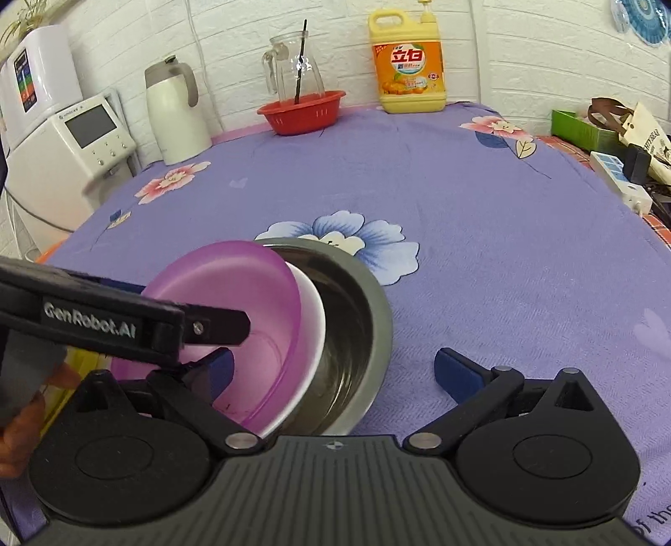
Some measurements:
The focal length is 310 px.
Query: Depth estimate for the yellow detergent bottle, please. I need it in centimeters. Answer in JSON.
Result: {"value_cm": 51.0}
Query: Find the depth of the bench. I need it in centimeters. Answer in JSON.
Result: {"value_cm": null}
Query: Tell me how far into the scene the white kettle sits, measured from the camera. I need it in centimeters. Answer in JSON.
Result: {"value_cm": 56.9}
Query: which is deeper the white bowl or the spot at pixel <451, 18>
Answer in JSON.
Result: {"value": "spot at pixel <451, 18>"}
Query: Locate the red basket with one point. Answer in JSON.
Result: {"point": [301, 111]}
